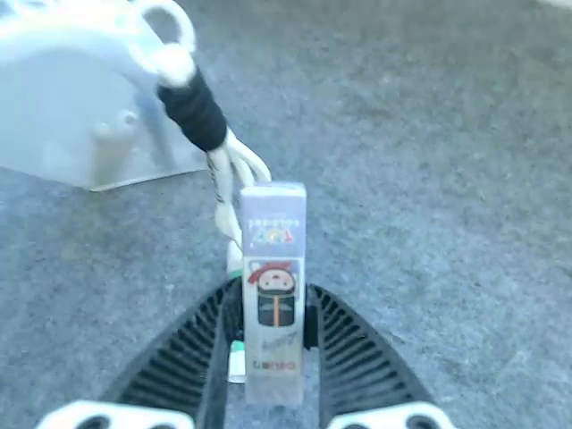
Find an eraser and give the pixel.

(273, 255)

